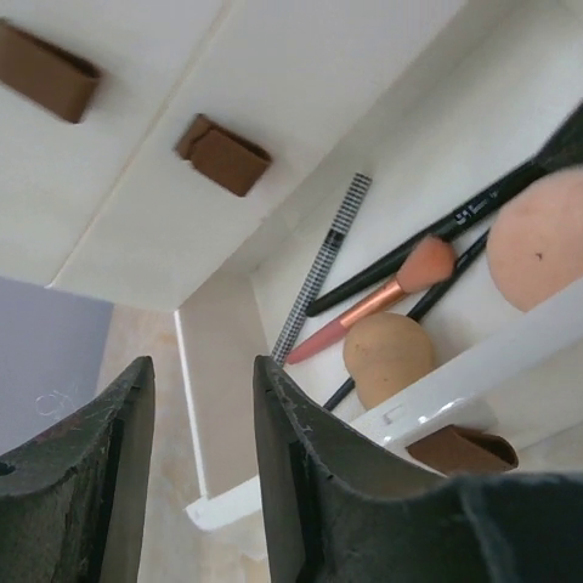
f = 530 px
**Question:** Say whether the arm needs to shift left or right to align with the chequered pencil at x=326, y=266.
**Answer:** It's right for the chequered pencil at x=326, y=266.

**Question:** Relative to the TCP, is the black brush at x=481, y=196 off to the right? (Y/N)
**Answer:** Y

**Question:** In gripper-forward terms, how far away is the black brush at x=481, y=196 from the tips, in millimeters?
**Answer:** Around 99 millimeters to go.

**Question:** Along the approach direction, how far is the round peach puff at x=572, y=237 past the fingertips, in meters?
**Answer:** It's 0.058 meters.

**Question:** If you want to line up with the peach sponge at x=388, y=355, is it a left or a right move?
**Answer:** Right.

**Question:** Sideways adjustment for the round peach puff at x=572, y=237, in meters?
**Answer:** I'd say 0.134 meters right.

